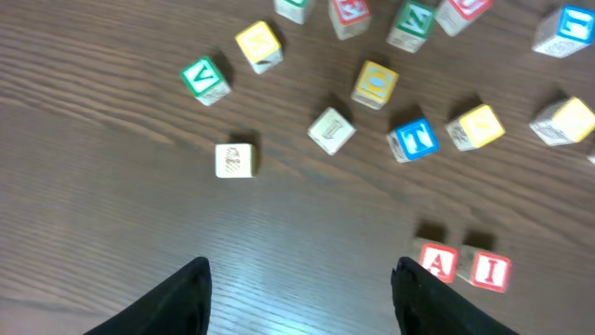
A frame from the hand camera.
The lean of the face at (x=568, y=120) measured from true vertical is 87 deg.
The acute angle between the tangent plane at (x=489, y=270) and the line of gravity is 90 deg.
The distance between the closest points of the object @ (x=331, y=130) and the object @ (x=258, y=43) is 2.7 inches.
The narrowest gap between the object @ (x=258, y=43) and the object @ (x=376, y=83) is 3.0 inches.
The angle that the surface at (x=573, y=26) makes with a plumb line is 88 deg.
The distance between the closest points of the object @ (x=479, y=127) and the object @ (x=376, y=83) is 2.5 inches.
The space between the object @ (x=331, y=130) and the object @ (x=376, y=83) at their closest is 1.0 inches.
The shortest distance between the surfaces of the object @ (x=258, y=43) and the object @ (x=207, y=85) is 1.1 inches.
